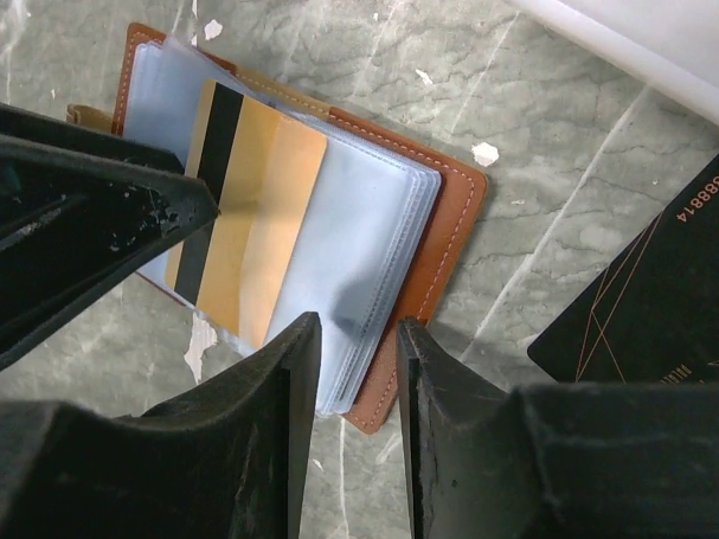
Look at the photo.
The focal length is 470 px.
Input: Can you tell how far the spot at pixel column 137, row 232 is from the camera? Roughly is fine. Write numbers in words.
Output: Fourteen centimetres
Input: Quick sanity check: the black card at column 663, row 295 more than 20 centimetres out from the camera? Reply YES or NO.
Output: NO
Input: How much distance lies between the black card at column 663, row 295 and the spot at pixel column 466, row 47, point to point? Roughly is fine. Write numbers in words.
Output: Nine centimetres
